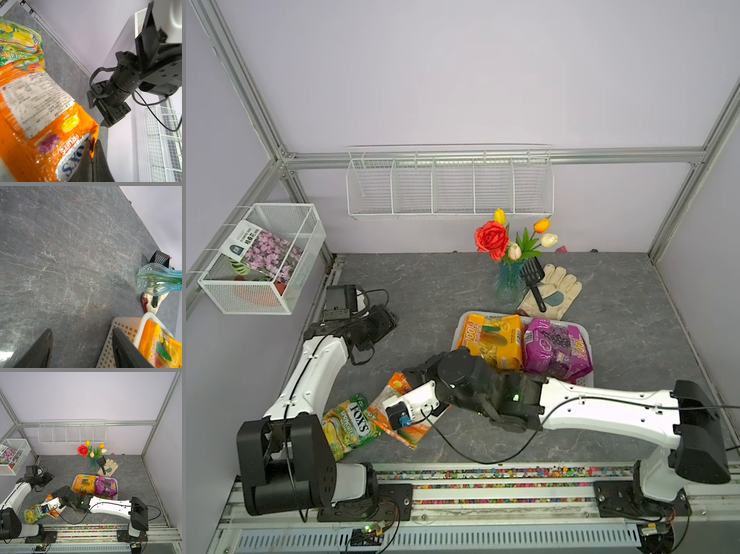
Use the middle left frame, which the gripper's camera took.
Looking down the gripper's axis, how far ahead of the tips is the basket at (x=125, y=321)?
12.6 centimetres
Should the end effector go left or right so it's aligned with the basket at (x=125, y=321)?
right
